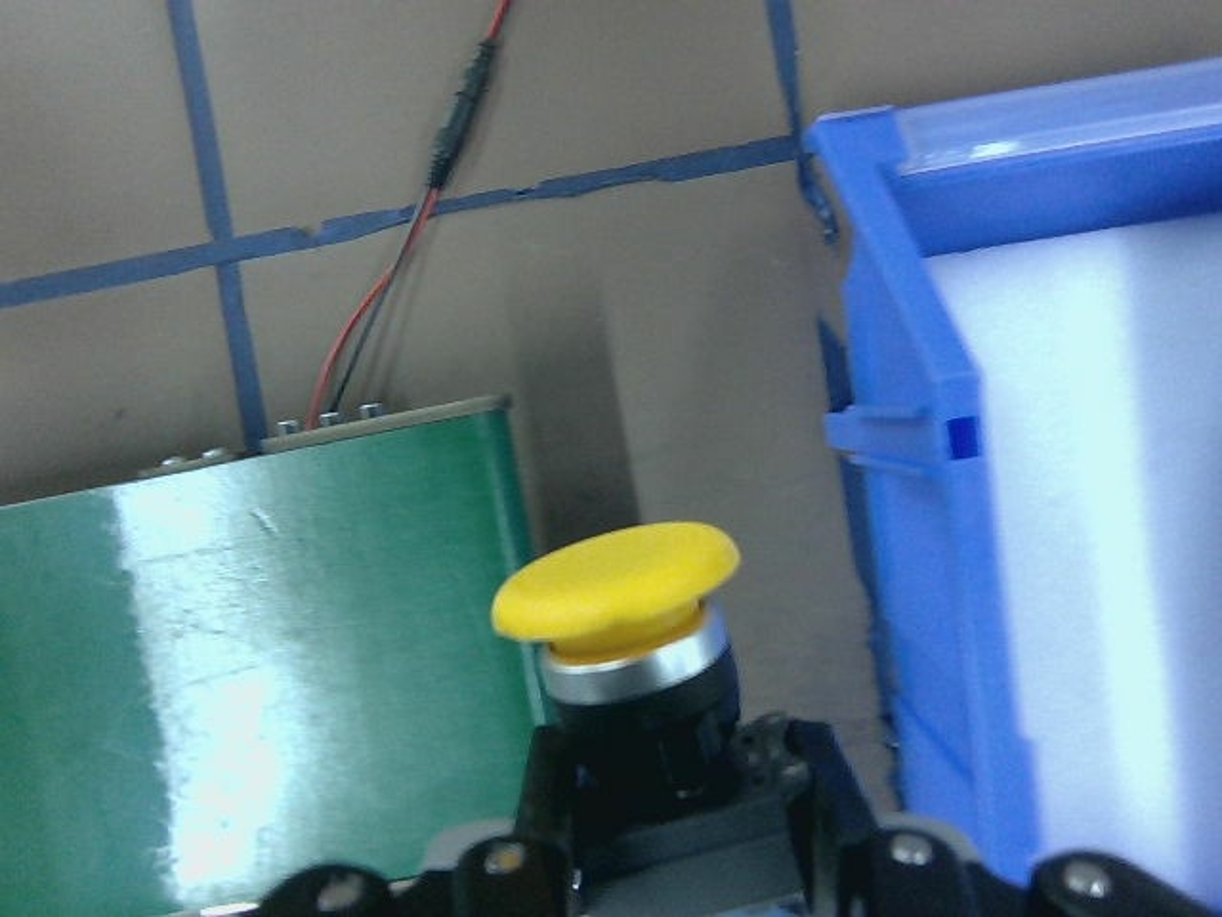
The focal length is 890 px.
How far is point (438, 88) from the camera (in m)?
0.357
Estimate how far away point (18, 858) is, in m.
0.306
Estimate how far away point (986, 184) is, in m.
0.295
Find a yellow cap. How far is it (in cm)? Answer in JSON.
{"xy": [617, 593], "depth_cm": 13.8}
